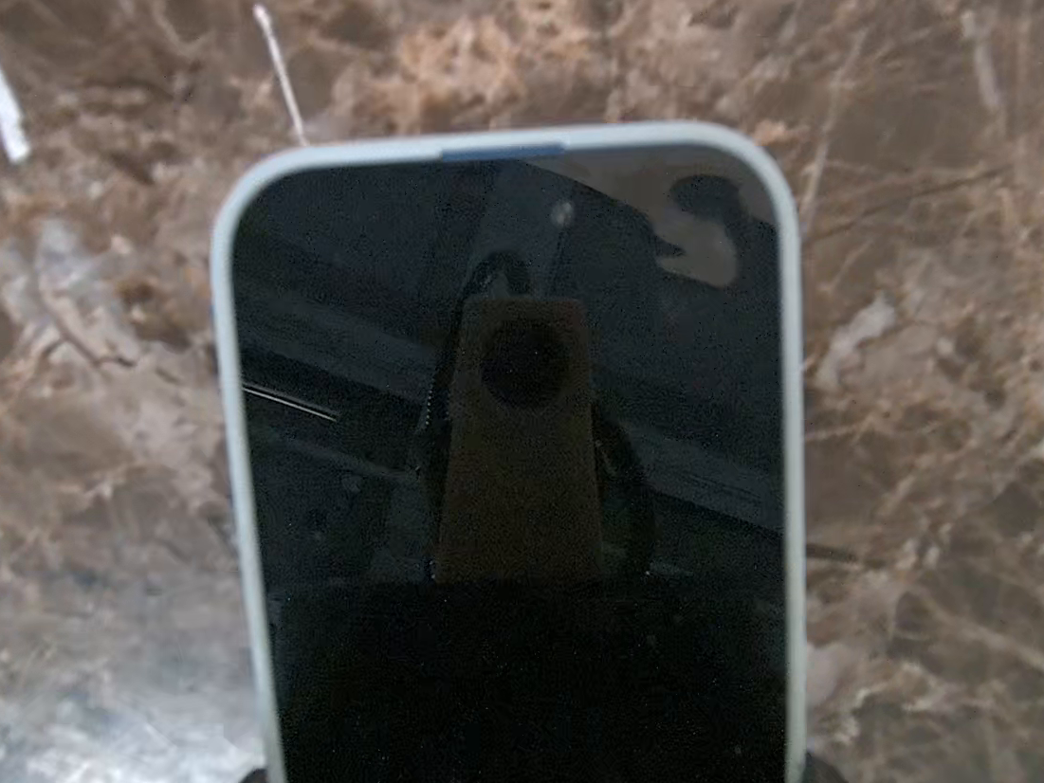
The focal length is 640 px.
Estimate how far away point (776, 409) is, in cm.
9.1
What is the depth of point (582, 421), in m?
0.089
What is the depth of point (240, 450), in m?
0.089
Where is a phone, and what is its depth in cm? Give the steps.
Position in the image: (506, 313)
Edge pixels: (243, 580), (803, 563)
Size in pixels = √((803 - 243)² + (580 - 563)²) = 560 px
Physical size ≈ 8.1 cm
Distance = focal length · physical size / size in pixels = 640 · 8.1 / 560 = 9.3 cm
